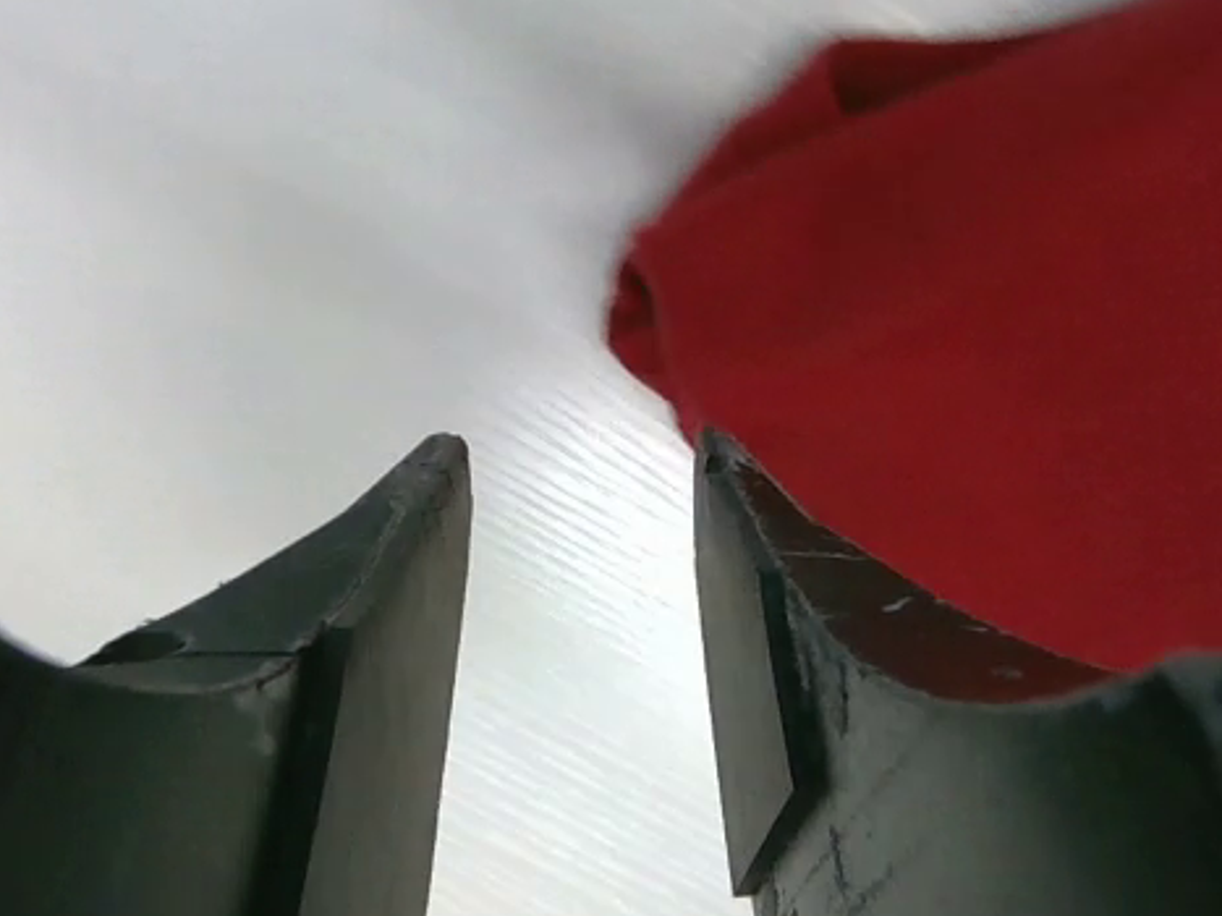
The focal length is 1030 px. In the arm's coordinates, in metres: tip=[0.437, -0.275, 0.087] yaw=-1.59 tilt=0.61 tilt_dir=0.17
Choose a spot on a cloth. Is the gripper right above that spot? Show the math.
Cloth: at (1037, 302)
Spot straight below the gripper: (621, 340)
Offset right in the image ≈ 0.080 m
Offset up in the image ≈ 0.011 m
Image right, in the arm's axes = (cos(yaw), sin(yaw)) = (cos(-1.59), sin(-1.59)) = (-0.019, -1.000)
Image up, in the arm's axes = (-sin(yaw), cos(yaw)) = (1.000, -0.019)
Move = offset right × image right + offset up × image up = 0.080 × (-0.019, -1.000) + 0.011 × (1.000, -0.019) = (0.009, -0.080) m
New position = tip + move = (0.437, -0.275) + (0.009, -0.080) = (0.446, -0.355) m
Length of the move = √(0.009² + (-0.080)²) = 0.081 m
Lined up (within 0.02 m)? 0.081 ≥ 0.02, so no
